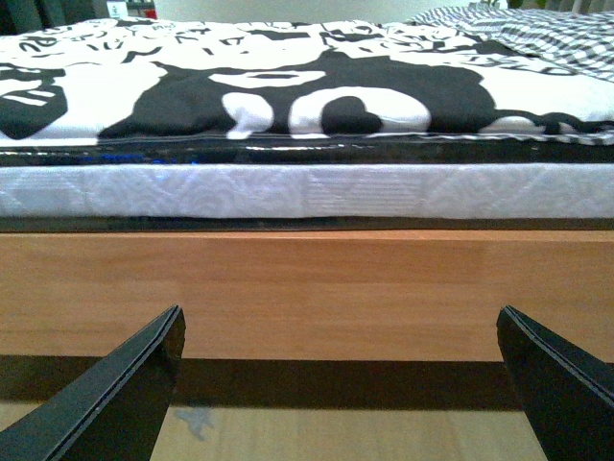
Query: depth of pixel <492, 150>
Result: The camera is 29.1 cm from pixel <492, 150>.
Query: Checking: how far is pixel <473, 215> from my camera right now?
Result: It's 31.5 cm away.
Query: How far away from the viewer does pixel <370, 260> sit?
Result: 31.7 cm or so.
Query: Could you estimate how far pixel <155, 390> is from the camera?
Result: The camera is 8.2 cm from pixel <155, 390>.
Query: What depth does the camera see pixel <565, 203> at?
Result: About 30.7 cm.
